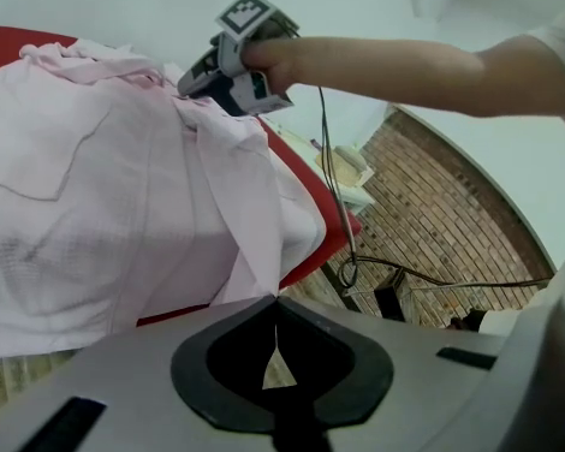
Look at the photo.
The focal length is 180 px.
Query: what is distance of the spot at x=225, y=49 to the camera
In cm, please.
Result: Its depth is about 15.5 cm.
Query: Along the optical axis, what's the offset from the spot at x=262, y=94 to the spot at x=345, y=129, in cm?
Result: 103.9 cm farther.
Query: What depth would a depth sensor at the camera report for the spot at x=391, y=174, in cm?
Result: The camera is 124.1 cm from the spot at x=391, y=174.
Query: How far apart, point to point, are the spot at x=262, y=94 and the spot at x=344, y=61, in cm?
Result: Estimated: 10.6 cm.
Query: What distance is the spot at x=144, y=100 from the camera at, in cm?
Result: Depth: 19.1 cm.
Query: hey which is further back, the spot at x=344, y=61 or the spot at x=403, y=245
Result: the spot at x=403, y=245
